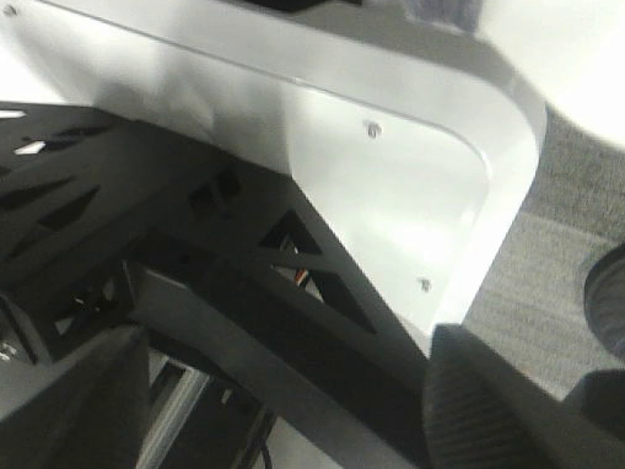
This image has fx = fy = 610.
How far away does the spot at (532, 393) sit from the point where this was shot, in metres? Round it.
0.09

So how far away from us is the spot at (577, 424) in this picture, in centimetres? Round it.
9

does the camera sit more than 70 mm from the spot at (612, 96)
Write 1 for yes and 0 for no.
1

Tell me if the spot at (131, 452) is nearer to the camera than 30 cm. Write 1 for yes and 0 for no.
1

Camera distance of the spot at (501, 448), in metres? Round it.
0.09

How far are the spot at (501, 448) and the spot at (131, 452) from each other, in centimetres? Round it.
6

